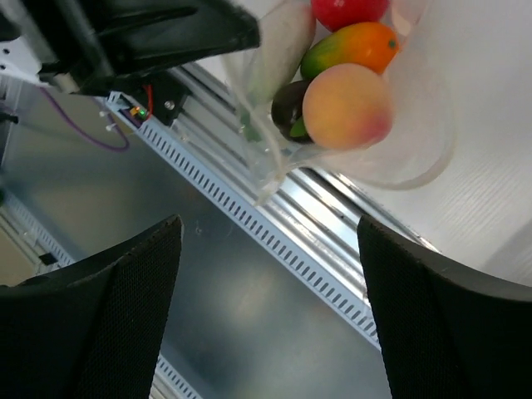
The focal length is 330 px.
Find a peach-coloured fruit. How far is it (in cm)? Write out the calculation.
Position in the image: (347, 110)
Edges: (302, 112), (390, 101)
Apparent span = √((390 − 302)² + (112 − 101)²) = 89 px
True span ≈ 7.5 cm
Distance = focal length × true span / apparent span = 330 × 7.5 / 89 = 27.8 cm
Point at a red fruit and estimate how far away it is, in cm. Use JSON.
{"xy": [335, 14], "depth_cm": 30.2}
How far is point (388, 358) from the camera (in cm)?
11.2
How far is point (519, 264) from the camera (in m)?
0.355
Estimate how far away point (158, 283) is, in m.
0.121
